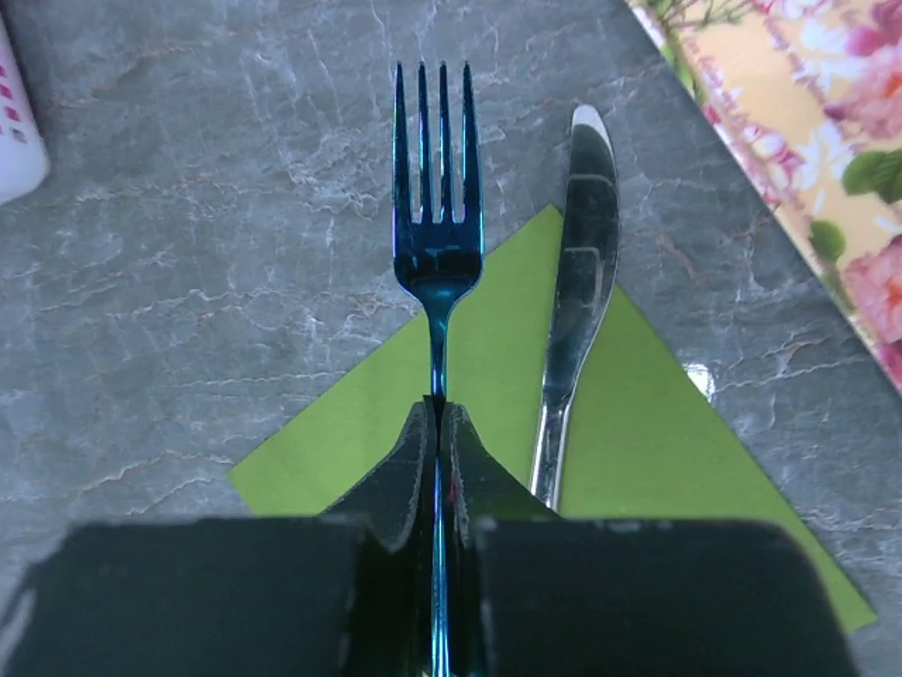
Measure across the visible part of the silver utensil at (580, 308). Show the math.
True span: about 2.0 cm
Endpoints: (555, 305), (605, 311)
Span in pixels = sqrt((605 - 555)^2 + (311 - 305)^2) = 50 px
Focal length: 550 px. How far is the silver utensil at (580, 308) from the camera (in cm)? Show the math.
Depth = focal length * true span / span in pixels = 550 * 2.0 / 50 = 22.0 cm
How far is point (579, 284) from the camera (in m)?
0.218
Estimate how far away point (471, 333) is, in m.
0.233
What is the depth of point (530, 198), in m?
0.220
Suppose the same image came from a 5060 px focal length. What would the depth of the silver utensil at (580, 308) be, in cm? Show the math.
Depth = focal length * true span / span in pixels = 5060 * 2.0 / 50 = 202.4 cm
